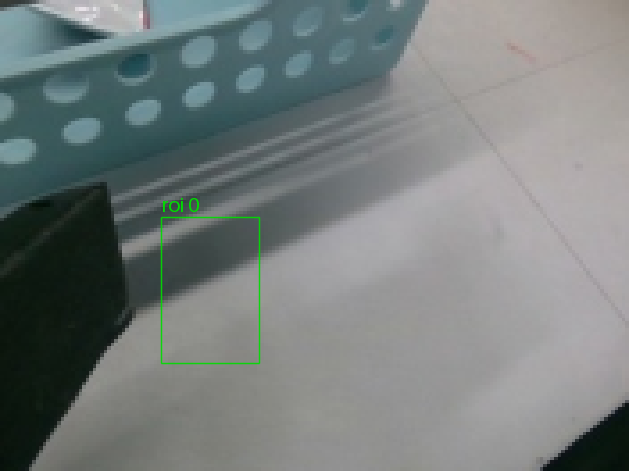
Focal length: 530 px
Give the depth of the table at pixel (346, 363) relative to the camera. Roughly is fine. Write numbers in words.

Fourteen centimetres

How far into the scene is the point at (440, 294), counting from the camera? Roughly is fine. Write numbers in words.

Fifteen centimetres

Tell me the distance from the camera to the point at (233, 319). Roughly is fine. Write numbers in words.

Fourteen centimetres

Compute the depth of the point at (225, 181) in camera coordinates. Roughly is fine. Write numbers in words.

Sixteen centimetres

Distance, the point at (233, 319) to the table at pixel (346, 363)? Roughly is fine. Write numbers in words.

Three centimetres

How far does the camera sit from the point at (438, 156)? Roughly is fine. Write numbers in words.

Seventeen centimetres

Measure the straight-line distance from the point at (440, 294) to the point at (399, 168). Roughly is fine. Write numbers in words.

Four centimetres

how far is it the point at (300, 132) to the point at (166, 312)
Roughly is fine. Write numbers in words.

Seven centimetres

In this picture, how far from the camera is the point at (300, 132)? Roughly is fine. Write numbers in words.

Seventeen centimetres

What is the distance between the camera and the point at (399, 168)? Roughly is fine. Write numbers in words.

Seventeen centimetres

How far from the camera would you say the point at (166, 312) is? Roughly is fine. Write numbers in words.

Fourteen centimetres

